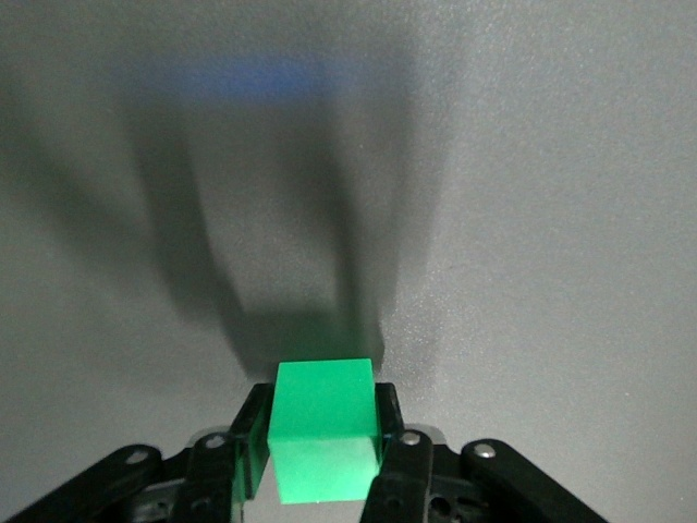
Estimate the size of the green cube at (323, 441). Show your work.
True size ≈ 4.6 cm
Edge pixels: (320, 361), (326, 500)
Size in pixels = √((326 − 320)² + (500 − 361)²) = 139 px
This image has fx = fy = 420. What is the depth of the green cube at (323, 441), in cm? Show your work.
Distance from the camera = focal length × true size ÷ size in pixels = 420 × 4.6 ÷ 139 = 13.9 cm
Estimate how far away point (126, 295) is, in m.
0.138
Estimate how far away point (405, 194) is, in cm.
12.3
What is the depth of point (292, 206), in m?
0.124
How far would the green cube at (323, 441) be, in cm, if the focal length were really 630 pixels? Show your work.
Distance from the camera = focal length × true size ÷ size in pixels = 630 × 4.6 ÷ 139 = 20.8 cm
